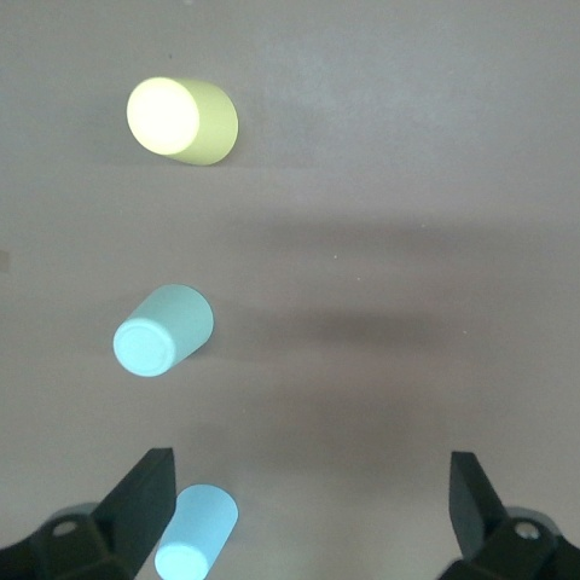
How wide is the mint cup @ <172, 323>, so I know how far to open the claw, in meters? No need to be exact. It measures about 0.06 m.
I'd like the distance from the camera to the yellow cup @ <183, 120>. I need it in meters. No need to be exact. About 0.35 m from the camera.
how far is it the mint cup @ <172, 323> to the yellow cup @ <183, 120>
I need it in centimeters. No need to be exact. Approximately 18 cm.
